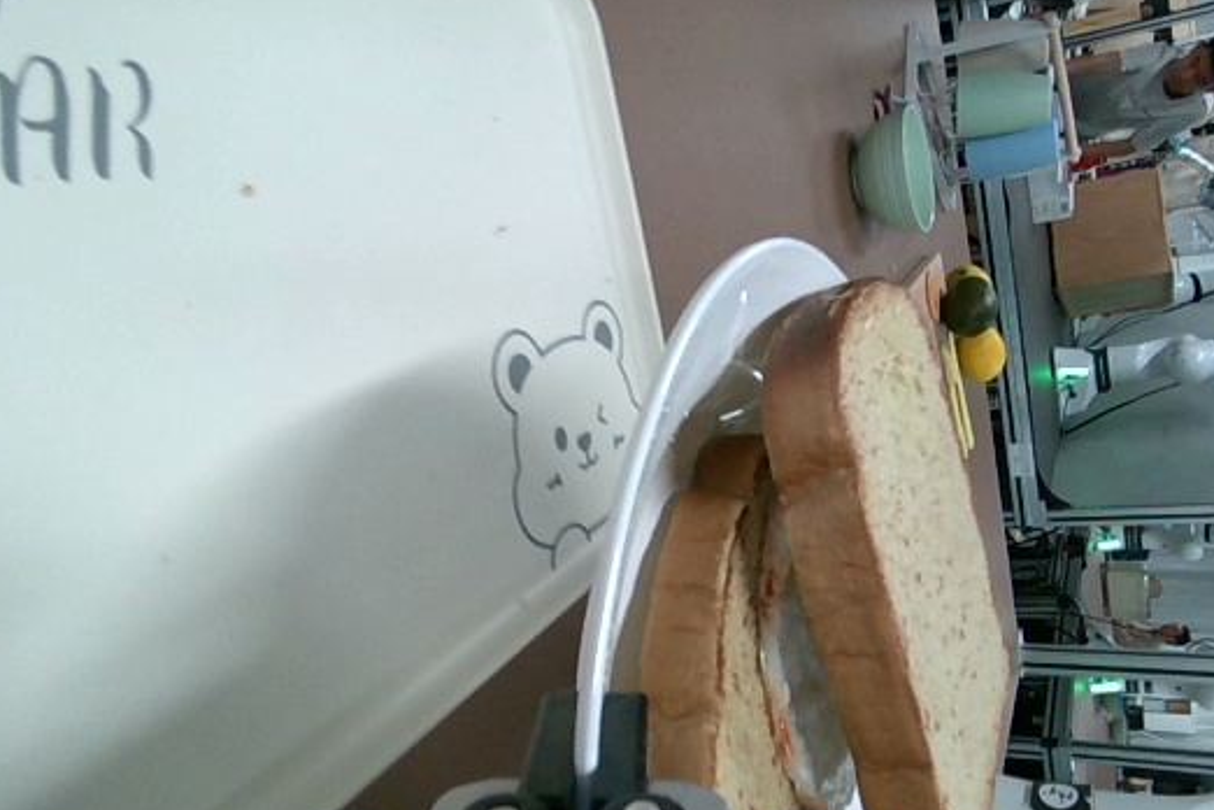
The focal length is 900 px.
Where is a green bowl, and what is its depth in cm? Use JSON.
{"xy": [891, 161], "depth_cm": 80.3}
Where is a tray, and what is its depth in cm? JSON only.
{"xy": [273, 259], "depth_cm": 26.1}
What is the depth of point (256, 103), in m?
0.261
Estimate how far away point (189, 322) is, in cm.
23.6
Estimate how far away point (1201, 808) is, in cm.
83.3
